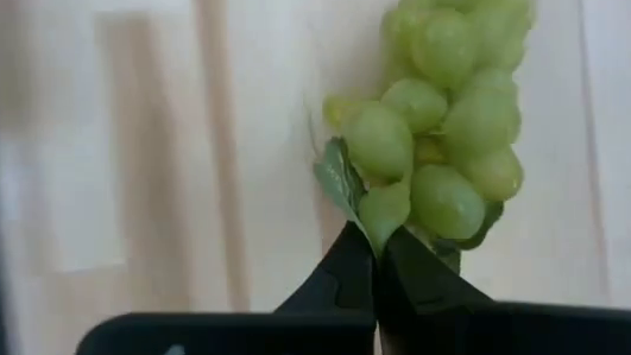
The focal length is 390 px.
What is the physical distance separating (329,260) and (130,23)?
0.495ft

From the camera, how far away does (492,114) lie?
0.12 metres

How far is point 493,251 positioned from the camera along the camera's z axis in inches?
6.86

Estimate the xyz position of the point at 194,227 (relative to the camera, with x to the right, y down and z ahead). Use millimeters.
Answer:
(-54, 22, 174)

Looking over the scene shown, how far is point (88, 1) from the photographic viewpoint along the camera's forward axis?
169mm

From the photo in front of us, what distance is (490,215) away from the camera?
12.5 centimetres

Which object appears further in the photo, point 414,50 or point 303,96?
point 303,96

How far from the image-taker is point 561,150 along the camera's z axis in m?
0.17

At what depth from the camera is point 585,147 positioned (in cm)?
17.2

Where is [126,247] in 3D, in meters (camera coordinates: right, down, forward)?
(-0.084, 0.031, 0.174)

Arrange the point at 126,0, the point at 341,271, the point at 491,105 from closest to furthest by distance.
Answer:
the point at 341,271
the point at 491,105
the point at 126,0

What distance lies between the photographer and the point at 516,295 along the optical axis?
175 millimetres

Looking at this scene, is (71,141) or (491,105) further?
(71,141)

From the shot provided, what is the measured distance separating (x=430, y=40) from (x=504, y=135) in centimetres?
3.9

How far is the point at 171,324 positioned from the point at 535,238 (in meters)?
0.18

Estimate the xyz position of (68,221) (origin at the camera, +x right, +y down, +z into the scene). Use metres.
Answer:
(-0.110, 0.020, 0.174)

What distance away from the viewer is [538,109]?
0.17m

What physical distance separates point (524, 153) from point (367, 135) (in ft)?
0.32

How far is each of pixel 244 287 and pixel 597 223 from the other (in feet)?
0.54

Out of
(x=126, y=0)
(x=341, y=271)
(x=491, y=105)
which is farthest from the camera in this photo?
(x=126, y=0)

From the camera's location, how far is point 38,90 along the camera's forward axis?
17.1cm

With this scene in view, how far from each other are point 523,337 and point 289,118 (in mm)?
146

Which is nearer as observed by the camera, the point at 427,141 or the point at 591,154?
the point at 427,141
